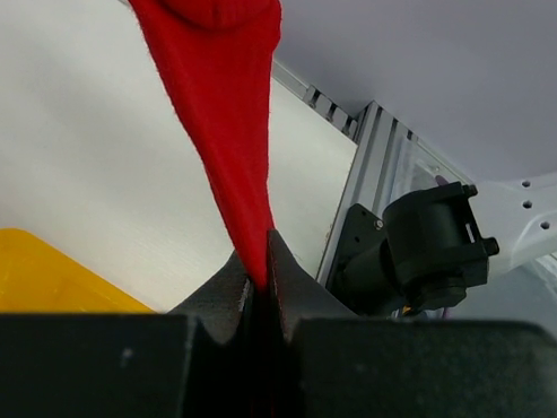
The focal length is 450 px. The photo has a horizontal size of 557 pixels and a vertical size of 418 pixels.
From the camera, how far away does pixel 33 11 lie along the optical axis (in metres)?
0.388

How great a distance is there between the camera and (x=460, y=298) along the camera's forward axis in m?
0.340

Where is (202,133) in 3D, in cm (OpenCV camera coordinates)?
(-1.7, -1.7, 10.1)

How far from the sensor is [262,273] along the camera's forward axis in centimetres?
10.4

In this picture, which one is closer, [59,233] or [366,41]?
[59,233]

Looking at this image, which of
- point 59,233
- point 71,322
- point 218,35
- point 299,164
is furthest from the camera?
point 299,164

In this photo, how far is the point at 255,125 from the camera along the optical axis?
127 mm

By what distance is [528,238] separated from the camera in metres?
0.316

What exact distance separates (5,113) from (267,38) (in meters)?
0.285

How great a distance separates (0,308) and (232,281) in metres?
0.239

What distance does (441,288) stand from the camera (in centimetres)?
33.4

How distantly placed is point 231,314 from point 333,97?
595 mm

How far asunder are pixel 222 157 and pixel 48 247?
0.191 meters

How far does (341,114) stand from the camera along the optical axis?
0.624 m

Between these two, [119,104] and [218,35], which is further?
[119,104]

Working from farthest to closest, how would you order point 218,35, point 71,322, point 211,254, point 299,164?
point 299,164 > point 211,254 > point 218,35 > point 71,322

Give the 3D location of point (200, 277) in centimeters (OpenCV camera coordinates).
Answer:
(-6.4, 5.5, 36.3)

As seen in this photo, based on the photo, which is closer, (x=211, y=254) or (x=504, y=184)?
(x=504, y=184)

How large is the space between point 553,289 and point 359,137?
383 mm

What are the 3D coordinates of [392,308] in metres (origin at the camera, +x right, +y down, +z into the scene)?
(0.103, 0.090, 0.406)

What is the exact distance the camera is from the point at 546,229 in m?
0.315

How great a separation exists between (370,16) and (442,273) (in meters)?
0.381

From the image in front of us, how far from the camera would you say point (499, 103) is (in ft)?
1.981
